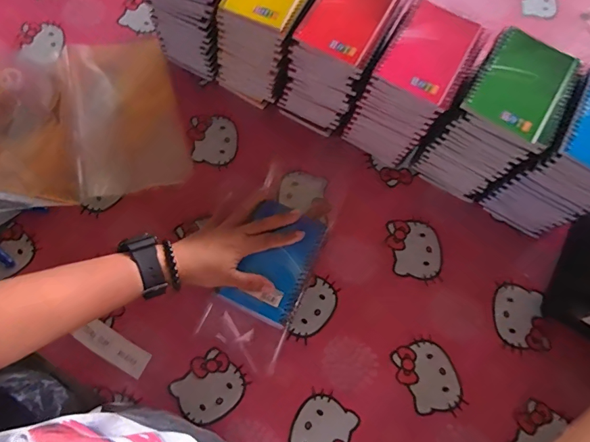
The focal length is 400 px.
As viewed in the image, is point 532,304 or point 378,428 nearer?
point 378,428

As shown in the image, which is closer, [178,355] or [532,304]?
[178,355]

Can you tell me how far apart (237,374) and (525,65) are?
499 mm

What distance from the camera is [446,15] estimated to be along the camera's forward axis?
491mm

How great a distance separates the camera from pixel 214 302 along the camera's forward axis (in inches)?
19.06

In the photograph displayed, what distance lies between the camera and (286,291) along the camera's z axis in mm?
460

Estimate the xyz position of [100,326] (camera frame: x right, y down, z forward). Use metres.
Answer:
(-0.239, 0.129, 0.472)

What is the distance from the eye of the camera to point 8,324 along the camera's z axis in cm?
32.1

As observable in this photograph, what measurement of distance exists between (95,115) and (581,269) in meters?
0.67

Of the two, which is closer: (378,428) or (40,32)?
(378,428)

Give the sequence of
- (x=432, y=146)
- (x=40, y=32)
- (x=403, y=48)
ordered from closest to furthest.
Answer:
(x=403, y=48)
(x=432, y=146)
(x=40, y=32)

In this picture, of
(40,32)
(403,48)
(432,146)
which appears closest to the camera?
(403,48)

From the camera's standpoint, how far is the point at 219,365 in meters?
0.48

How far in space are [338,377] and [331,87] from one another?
1.175 ft

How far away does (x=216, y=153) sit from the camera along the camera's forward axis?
0.56 meters

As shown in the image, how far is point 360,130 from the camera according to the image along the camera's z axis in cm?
55.2

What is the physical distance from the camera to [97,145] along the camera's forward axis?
542mm

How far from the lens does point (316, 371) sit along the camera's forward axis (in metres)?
0.49

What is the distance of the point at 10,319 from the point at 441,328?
1.544 feet

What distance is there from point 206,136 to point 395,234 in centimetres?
30.0

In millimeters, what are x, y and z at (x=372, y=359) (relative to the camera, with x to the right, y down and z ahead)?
(92, 167, 488)

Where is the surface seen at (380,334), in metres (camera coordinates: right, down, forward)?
(0.105, 0.141, 0.505)

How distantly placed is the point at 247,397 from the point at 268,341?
69mm
